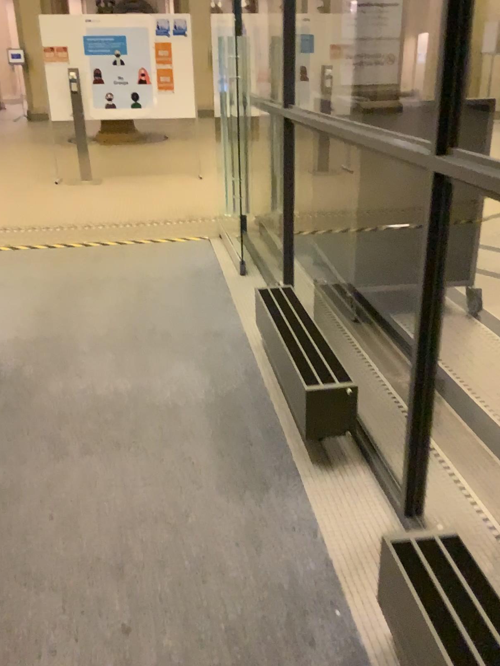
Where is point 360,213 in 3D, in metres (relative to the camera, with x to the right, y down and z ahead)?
(0.63, -0.68, 3.69)

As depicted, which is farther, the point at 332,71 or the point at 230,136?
the point at 332,71

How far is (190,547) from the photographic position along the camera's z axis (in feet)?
6.62

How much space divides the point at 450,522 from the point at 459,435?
0.43 m

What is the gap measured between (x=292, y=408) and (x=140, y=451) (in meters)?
0.67

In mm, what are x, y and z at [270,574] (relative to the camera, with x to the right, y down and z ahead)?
(60, 700, 1892)

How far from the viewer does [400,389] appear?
2.49 metres

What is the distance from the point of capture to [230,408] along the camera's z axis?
9.28 feet

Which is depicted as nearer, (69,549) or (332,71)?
(69,549)

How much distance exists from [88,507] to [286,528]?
26.5 inches

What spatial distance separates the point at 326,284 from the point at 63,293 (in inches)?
69.7

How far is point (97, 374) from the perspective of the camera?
3.18 m

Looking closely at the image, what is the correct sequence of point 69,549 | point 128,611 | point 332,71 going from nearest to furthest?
point 128,611
point 69,549
point 332,71

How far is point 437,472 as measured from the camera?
7.90 feet

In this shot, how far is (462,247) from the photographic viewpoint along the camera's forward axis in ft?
5.26

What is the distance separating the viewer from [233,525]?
211 centimetres

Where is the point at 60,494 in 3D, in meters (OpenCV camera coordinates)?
(-0.66, 0.56, 2.28)

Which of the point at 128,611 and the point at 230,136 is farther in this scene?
the point at 230,136

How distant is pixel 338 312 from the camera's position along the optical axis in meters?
3.32

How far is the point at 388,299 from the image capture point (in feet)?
13.2

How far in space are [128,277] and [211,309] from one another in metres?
0.90

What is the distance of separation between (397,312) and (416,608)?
259 cm

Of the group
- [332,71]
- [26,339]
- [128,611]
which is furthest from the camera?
[332,71]
